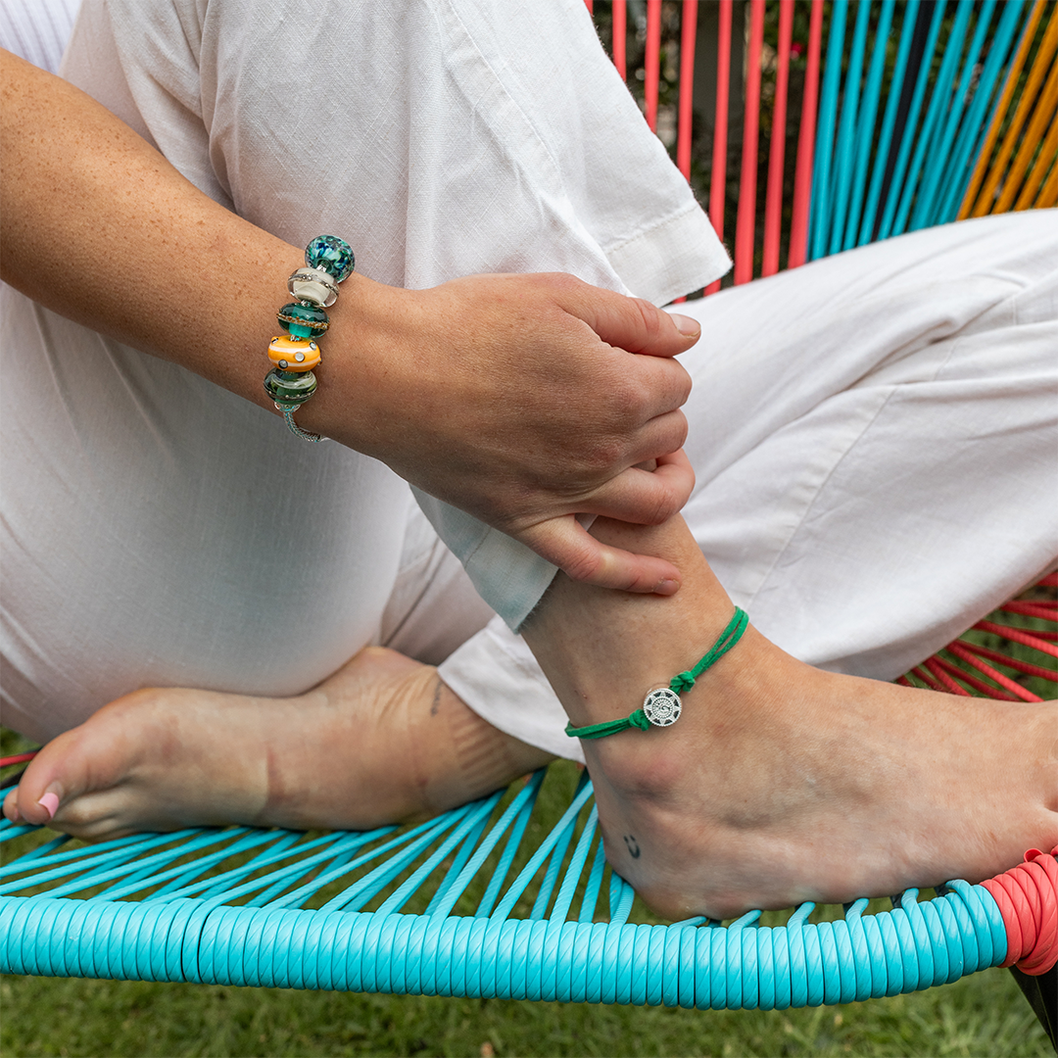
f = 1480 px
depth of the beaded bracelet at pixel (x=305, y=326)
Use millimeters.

458 mm

